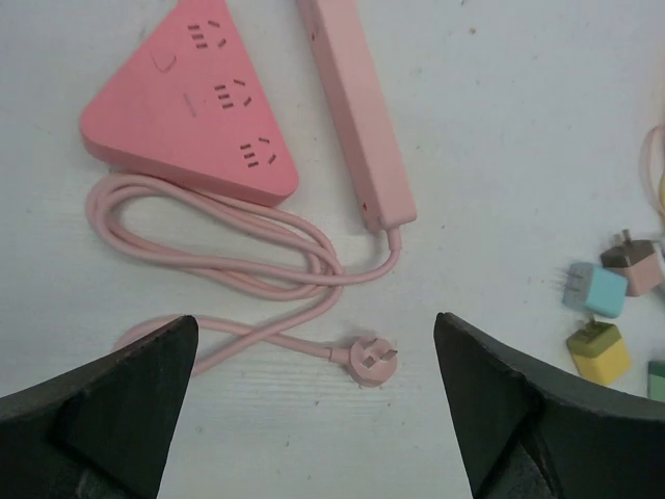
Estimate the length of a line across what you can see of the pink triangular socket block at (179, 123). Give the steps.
Real size ≈ 11.2 cm
Opposite edges: (99, 158), (261, 88)
Size in pixels = √((261 − 99)² + (158 − 88)²) = 176 px
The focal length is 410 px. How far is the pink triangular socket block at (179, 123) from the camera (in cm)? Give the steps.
Distance = focal length × real size ÷ size in pixels = 410 × 11.2 ÷ 176 = 26.1 cm
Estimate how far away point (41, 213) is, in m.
0.26
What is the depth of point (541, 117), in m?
0.38
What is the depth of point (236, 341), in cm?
29.1
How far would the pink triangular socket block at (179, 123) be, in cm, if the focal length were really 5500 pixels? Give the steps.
Distance = focal length × real size ÷ size in pixels = 5500 × 11.2 ÷ 176 = 350.0 cm
